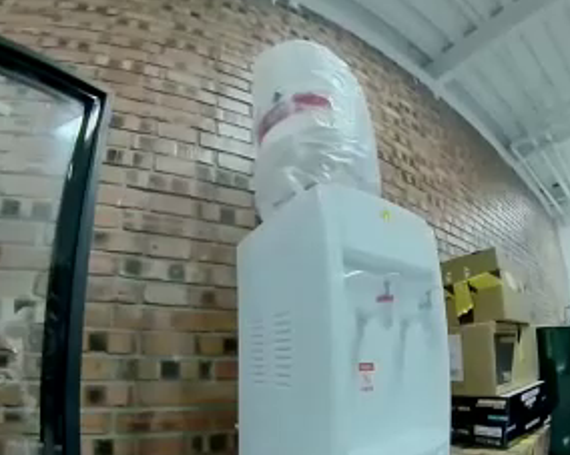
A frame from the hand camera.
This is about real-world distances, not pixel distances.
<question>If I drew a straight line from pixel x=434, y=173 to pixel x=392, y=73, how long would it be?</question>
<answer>Around 74.5 cm</answer>
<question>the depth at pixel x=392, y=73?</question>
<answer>Around 198.9 cm</answer>
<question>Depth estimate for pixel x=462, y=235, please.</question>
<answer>Around 170.2 cm</answer>
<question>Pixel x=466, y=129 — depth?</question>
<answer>Around 253.2 cm</answer>
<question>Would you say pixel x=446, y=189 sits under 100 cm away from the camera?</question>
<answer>No</answer>
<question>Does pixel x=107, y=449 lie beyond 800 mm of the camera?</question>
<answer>No</answer>
